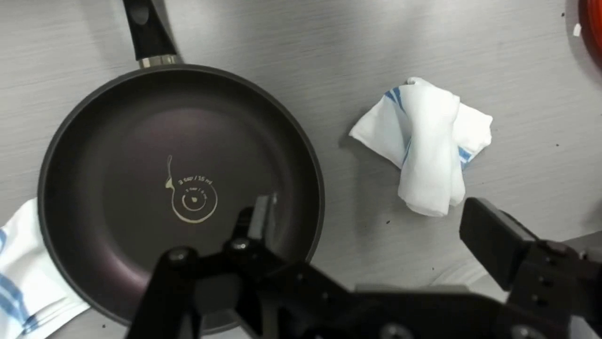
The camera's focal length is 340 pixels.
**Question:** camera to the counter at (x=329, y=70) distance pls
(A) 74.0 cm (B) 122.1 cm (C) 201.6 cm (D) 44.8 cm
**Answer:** (D) 44.8 cm

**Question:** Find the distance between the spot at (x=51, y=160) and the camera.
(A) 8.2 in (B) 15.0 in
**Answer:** (B) 15.0 in

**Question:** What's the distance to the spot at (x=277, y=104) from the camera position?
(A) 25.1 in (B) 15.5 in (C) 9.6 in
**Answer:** (B) 15.5 in

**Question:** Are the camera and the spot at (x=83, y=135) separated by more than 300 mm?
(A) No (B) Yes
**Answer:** (B) Yes

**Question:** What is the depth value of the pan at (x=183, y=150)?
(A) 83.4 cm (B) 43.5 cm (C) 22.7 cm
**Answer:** (B) 43.5 cm

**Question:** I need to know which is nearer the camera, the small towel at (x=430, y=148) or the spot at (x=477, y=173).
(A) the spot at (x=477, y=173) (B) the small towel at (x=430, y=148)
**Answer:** (B) the small towel at (x=430, y=148)

